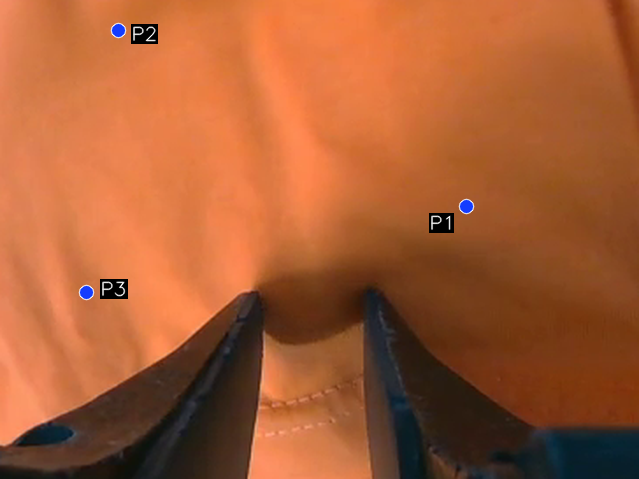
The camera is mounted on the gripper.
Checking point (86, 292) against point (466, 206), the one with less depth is point (466, 206).
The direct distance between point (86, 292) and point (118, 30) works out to 6.6 centimeters.
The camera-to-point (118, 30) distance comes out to 13.3 centimeters.
